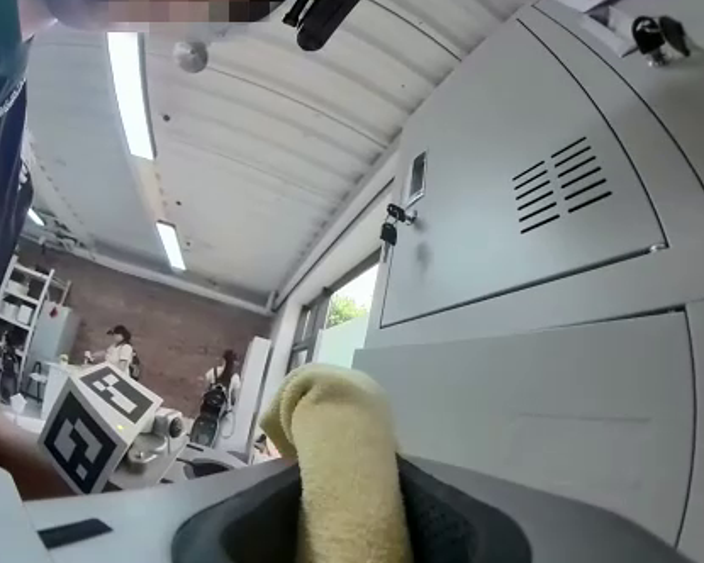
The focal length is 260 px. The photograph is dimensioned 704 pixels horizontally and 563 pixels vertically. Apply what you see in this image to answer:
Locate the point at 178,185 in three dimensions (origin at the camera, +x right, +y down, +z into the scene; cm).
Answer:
(-177.3, -105.0, 236.1)

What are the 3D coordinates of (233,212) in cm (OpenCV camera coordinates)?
(-130.4, -78.9, 271.5)

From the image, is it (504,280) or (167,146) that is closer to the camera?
(504,280)

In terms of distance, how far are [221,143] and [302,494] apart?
7.862 feet

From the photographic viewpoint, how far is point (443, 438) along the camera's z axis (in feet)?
0.468

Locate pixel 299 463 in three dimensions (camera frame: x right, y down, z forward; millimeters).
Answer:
(-19, 62, 73)

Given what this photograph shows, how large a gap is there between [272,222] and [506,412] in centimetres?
296.2

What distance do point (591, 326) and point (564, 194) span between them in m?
0.095

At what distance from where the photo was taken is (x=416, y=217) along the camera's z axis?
1.041ft

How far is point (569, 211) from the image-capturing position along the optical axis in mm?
136

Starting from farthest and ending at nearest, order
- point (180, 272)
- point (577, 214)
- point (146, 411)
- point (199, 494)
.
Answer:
1. point (180, 272)
2. point (146, 411)
3. point (577, 214)
4. point (199, 494)

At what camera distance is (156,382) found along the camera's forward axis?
369.0cm

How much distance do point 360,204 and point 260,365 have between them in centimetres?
279.9

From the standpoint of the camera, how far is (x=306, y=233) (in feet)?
9.514

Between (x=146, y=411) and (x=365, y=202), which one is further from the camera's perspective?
(x=365, y=202)

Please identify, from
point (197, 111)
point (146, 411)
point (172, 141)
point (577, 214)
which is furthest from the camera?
point (172, 141)

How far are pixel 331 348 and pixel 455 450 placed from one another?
103.39 inches

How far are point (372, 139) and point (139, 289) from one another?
479.8 centimetres

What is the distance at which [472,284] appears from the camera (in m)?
0.193

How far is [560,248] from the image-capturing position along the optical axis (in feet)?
0.438

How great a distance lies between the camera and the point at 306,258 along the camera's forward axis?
3062 mm

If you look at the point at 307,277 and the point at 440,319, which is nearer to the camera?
the point at 440,319

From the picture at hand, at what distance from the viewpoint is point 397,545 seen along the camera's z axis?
2.07 inches
